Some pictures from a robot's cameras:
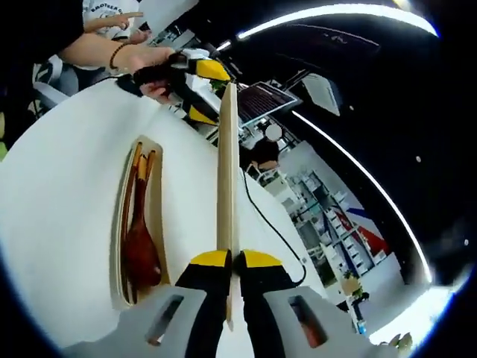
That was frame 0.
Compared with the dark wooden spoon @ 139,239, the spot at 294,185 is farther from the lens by 5185 millimeters.
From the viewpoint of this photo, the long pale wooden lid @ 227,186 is 122 millimeters away.
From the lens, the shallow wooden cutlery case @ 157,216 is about 164 millimeters away.
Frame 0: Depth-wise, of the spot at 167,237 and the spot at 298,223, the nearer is the spot at 167,237.
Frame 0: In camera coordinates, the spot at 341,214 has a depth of 3986 millimeters.
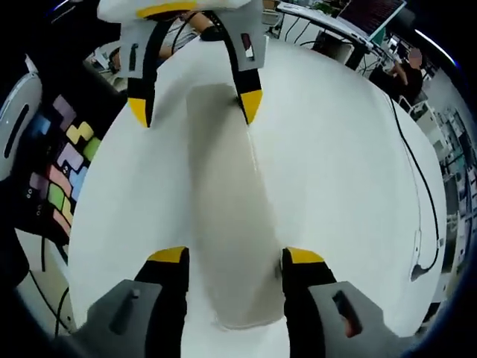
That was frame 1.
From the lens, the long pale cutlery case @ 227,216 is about 126 millimeters away.
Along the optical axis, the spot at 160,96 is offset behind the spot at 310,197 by 40 millimeters.
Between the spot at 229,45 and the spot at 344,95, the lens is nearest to the spot at 229,45.
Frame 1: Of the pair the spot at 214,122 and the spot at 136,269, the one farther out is the spot at 214,122.
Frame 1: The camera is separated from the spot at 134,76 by 99 millimeters.
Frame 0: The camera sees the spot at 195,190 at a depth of 303 millimeters.
